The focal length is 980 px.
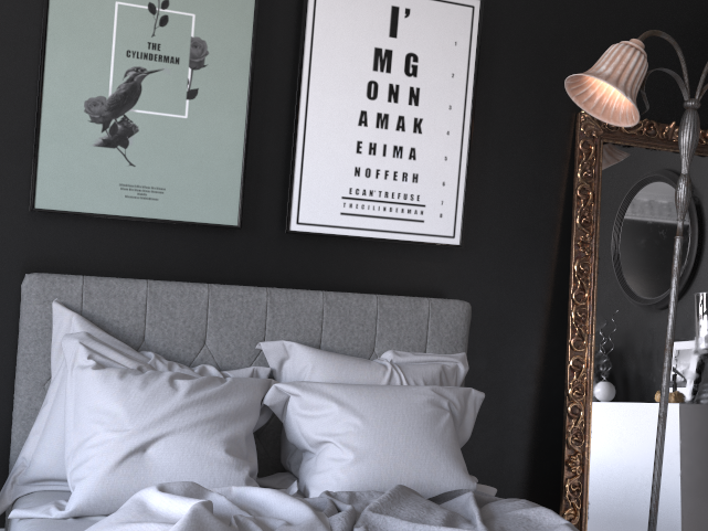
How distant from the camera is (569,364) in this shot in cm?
432

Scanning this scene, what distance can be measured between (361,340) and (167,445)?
1068 millimetres

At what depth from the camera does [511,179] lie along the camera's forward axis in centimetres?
433

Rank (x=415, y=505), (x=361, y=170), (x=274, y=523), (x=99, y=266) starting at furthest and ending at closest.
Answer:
(x=361, y=170) → (x=99, y=266) → (x=415, y=505) → (x=274, y=523)

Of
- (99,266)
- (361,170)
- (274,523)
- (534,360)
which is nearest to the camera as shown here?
(274,523)

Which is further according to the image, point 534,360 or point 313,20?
point 534,360

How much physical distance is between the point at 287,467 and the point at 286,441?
10 cm

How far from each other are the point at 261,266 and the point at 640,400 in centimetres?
186

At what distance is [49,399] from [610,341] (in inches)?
95.5

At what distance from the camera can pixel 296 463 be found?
3643 mm

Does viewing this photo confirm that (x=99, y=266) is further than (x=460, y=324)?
No

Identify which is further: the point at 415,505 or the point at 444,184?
the point at 444,184

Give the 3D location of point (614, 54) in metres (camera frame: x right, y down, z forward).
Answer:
(0.98, -0.79, 3.65)

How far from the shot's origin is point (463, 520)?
9.79 ft

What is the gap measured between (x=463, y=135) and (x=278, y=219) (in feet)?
2.88

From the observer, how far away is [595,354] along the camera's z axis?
14.4 ft

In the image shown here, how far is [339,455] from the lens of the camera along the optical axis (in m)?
3.33

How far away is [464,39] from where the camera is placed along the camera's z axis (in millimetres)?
4169

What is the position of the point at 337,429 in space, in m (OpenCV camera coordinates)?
(-0.06, 0.57, 3.39)

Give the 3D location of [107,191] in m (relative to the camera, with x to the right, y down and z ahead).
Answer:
(-0.93, -0.28, 3.72)

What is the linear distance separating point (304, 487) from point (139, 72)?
5.47 feet

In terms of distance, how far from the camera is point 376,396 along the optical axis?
349 cm

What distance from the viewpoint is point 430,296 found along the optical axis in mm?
4227
